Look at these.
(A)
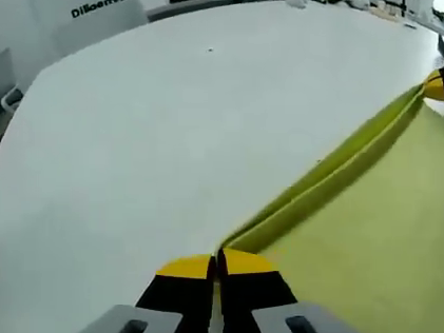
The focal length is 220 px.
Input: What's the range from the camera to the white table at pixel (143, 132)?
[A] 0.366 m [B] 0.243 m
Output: [B] 0.243 m
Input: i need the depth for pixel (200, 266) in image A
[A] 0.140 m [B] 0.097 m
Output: [B] 0.097 m
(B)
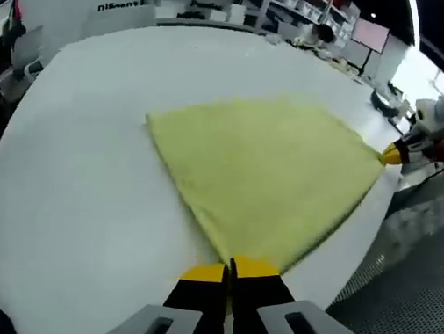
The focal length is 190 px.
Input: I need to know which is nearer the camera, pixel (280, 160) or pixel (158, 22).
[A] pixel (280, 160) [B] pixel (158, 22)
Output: [A] pixel (280, 160)
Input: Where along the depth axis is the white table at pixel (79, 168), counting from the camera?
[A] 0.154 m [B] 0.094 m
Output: [A] 0.154 m
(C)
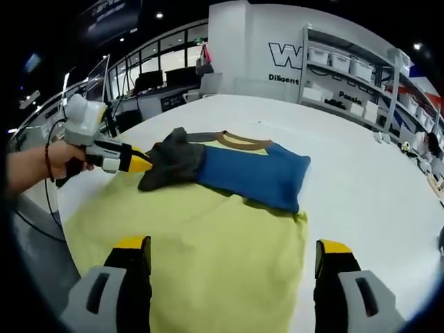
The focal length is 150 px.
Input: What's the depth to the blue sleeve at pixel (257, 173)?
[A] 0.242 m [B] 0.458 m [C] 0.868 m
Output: [A] 0.242 m
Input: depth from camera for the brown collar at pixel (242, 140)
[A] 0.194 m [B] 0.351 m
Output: [B] 0.351 m
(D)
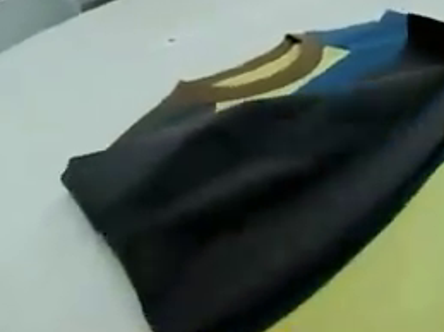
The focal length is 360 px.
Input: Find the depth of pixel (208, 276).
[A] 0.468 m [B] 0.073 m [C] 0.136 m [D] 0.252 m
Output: [C] 0.136 m
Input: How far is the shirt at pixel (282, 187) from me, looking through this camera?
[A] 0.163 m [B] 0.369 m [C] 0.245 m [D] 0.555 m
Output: [A] 0.163 m
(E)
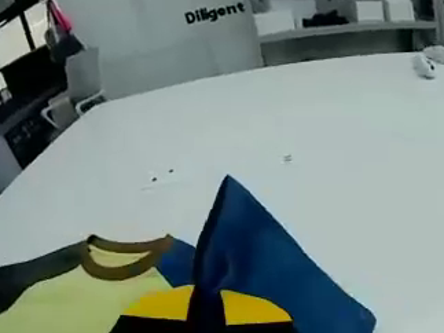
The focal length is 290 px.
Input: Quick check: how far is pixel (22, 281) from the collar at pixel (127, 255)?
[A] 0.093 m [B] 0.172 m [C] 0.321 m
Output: [B] 0.172 m
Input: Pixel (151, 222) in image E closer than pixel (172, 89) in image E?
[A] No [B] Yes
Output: [B] Yes
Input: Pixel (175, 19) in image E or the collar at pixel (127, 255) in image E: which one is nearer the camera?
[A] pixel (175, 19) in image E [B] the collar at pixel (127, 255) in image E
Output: [B] the collar at pixel (127, 255) in image E
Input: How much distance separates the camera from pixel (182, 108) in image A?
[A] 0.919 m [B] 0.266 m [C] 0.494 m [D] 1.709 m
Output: [B] 0.266 m
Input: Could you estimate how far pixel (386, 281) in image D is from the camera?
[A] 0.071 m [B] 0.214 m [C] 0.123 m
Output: [C] 0.123 m
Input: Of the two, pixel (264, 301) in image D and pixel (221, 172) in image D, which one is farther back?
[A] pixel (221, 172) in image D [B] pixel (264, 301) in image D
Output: [A] pixel (221, 172) in image D
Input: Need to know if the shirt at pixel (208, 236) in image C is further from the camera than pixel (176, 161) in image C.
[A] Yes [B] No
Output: [B] No
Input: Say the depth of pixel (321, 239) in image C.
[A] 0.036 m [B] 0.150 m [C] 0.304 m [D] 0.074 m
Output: [B] 0.150 m
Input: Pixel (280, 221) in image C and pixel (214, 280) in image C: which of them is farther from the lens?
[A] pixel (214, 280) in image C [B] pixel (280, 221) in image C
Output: [B] pixel (280, 221) in image C
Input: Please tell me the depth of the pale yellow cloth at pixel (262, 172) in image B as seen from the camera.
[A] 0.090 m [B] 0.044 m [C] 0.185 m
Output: [C] 0.185 m
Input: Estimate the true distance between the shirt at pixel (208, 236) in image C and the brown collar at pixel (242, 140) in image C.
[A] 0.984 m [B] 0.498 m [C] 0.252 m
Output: [C] 0.252 m
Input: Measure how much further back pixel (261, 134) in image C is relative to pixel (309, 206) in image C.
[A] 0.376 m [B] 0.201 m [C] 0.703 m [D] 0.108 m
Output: [B] 0.201 m
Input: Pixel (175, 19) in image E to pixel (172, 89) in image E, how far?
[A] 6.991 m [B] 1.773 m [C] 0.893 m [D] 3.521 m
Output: [B] 1.773 m
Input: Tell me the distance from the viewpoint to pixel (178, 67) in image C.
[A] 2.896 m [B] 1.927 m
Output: [A] 2.896 m
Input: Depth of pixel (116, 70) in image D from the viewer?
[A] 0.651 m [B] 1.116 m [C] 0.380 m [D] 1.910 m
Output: [C] 0.380 m
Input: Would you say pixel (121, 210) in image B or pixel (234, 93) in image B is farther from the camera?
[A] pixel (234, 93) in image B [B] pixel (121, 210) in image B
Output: [A] pixel (234, 93) in image B
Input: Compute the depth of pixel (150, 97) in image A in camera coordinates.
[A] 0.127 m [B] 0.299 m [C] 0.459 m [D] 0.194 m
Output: [B] 0.299 m
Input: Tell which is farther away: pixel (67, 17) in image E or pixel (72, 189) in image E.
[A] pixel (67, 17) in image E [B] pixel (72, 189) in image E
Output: [A] pixel (67, 17) in image E
